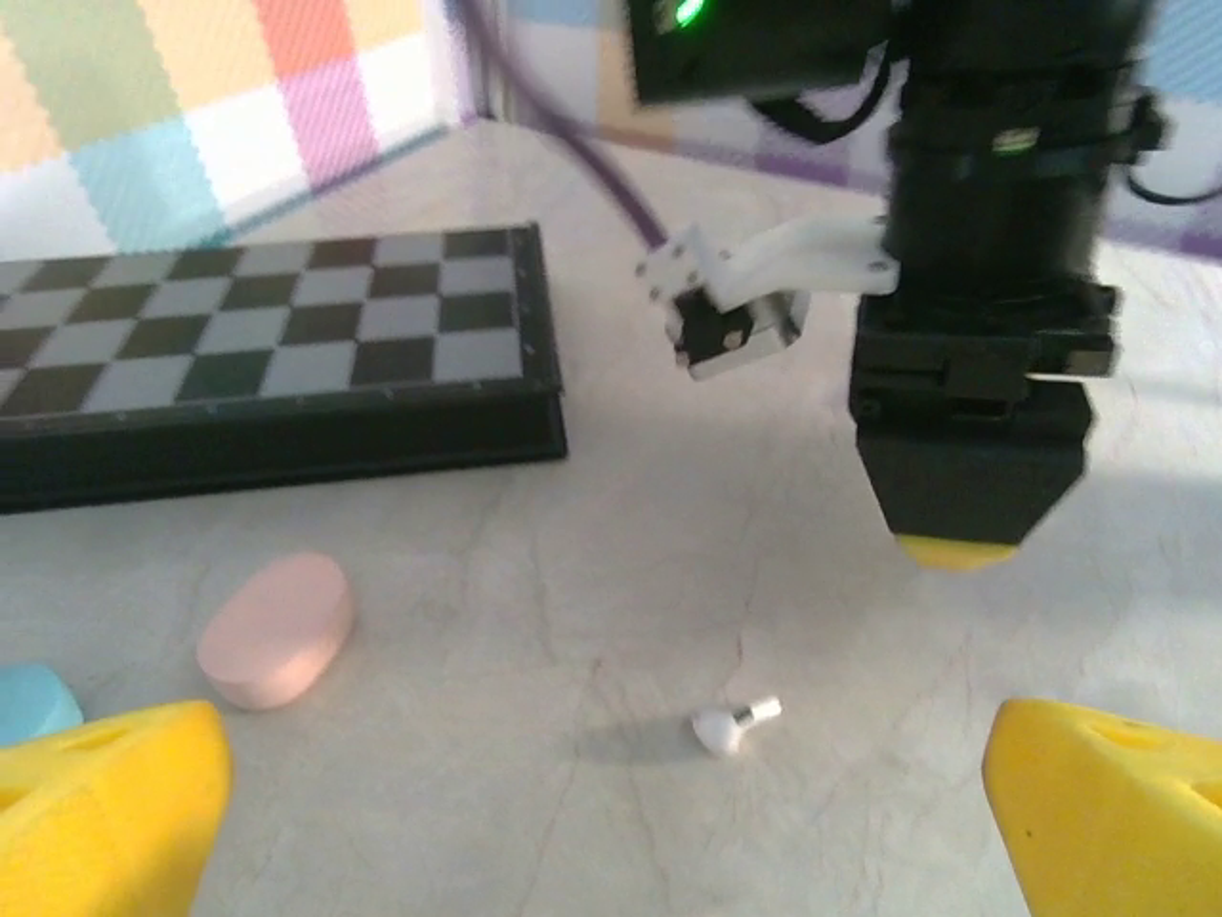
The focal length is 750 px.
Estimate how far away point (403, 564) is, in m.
0.319
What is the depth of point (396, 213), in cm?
58.7
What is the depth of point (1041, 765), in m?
0.081
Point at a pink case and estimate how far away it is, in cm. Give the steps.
Pixel: (281, 629)
Edge pixels: (239, 589), (321, 672)
Apparent size = √((321 - 239)² + (672 - 589)²) = 117 px
Physical size ≈ 4.4 cm
Distance from the camera = focal length · physical size / apparent size = 750 · 4.4 / 117 = 28.2 cm
